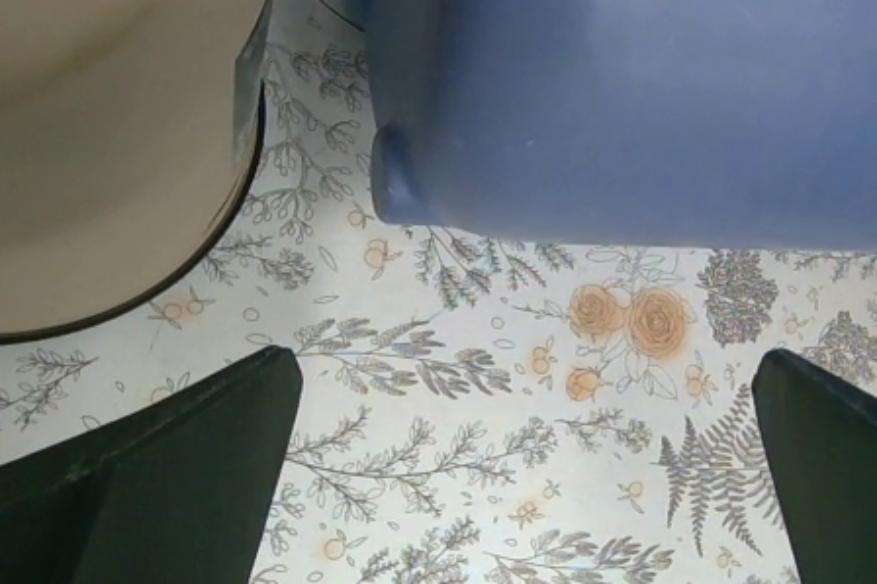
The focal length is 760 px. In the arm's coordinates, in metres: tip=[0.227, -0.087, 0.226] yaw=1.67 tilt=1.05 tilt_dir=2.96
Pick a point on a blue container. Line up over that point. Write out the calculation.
Blue container: at (715, 16)
Where the gripper would land: (322, 355)
Gap right in the image ≈ 0.068 m
Gap up in the image ≈ 0.093 m
Image right, in the arm's axes = (cos(yaw), sin(yaw)) = (cos(1.67), sin(1.67)) = (-0.099, 0.995)
Image up, in the arm's axes = (-sin(yaw), cos(yaw)) = (-0.995, -0.099)
Move = gap right × image right + gap up × image up = 0.068 × (-0.099, 0.995) + 0.093 × (-0.995, -0.099) = (-0.099, 0.058) m
Goal = tip + move = (0.227, -0.087) + (-0.099, 0.058) = (0.128, -0.029) m
Length of the move = √((-0.099)² + 0.058²) = 0.115 m
Lined up before the move (within 0.02 m)? 0.115 ≥ 0.02, so no
